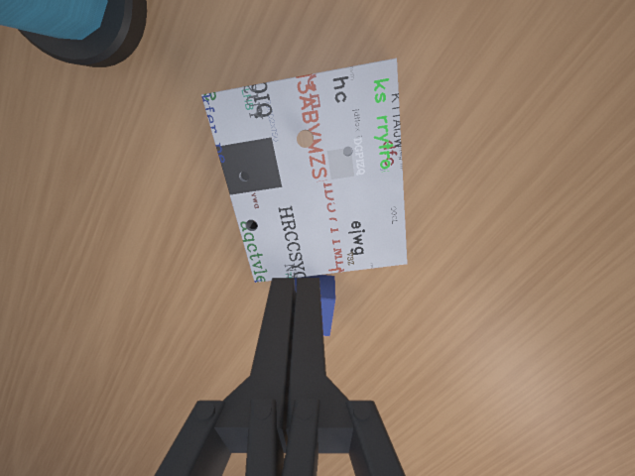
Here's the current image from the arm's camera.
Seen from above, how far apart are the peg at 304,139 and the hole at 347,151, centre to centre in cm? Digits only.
3.2
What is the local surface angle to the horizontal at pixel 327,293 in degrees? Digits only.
90
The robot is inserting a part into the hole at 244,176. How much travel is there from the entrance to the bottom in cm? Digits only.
0.5
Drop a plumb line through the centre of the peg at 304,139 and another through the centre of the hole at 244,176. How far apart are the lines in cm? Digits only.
5.5
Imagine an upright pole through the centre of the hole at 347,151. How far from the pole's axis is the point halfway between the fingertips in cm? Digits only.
4.9
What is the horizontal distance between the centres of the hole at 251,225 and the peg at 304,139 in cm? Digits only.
8.2
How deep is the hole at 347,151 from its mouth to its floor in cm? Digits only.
0.5
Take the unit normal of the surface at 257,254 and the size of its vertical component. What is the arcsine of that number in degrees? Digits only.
90
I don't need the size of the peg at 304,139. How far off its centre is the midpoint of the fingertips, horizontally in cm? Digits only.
5.1
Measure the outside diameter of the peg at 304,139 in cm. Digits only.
1.2
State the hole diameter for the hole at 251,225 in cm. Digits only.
1.0
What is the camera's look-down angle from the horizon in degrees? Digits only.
66
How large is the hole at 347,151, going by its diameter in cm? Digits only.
0.7
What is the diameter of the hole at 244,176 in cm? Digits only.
0.8
